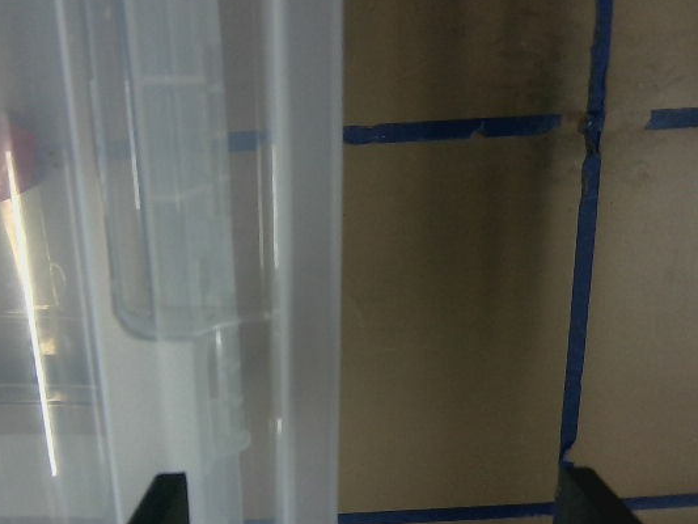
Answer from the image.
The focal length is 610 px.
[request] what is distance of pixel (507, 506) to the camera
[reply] About 0.386 m
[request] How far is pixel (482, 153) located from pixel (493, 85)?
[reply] About 0.034 m
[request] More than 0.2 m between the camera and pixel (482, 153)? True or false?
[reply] True
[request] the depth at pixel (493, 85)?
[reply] About 0.309 m
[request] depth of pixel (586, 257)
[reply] About 0.339 m
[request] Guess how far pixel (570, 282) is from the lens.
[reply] About 0.343 m
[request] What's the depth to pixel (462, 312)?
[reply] About 0.345 m
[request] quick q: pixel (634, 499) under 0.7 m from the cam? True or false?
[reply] True
